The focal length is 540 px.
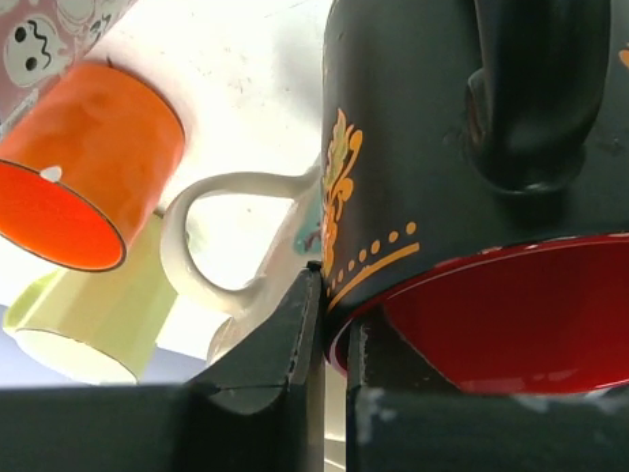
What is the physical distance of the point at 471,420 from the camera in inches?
1.26

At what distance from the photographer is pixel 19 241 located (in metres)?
0.312

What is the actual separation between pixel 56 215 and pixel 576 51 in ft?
1.044

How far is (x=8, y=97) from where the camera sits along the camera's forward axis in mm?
171

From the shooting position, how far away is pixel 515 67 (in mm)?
72

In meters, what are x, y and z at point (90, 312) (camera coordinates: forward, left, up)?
(0.343, 0.138, -0.047)

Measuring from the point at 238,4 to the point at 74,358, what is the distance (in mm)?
263

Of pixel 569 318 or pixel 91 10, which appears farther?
pixel 91 10

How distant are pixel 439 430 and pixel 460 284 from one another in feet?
0.488

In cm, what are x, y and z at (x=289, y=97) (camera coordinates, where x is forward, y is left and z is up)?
(28.3, 1.3, 7.3)

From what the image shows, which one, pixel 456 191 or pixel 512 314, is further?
pixel 512 314

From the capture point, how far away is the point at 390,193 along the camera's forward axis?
0.344 ft

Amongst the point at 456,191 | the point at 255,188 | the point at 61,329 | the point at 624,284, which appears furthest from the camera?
the point at 61,329

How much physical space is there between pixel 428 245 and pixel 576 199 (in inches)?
1.02

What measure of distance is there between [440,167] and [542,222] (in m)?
0.022

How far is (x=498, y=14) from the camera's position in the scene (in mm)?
67

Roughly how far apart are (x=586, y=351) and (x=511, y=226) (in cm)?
9.6

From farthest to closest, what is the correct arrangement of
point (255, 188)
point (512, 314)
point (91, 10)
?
point (255, 188)
point (91, 10)
point (512, 314)

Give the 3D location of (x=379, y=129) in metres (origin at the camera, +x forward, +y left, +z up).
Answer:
(0.115, -0.014, 0.023)

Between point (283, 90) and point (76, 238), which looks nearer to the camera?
point (283, 90)

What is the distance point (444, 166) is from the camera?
0.324 ft

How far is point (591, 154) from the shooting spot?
0.088m

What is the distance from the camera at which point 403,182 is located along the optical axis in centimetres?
10.4
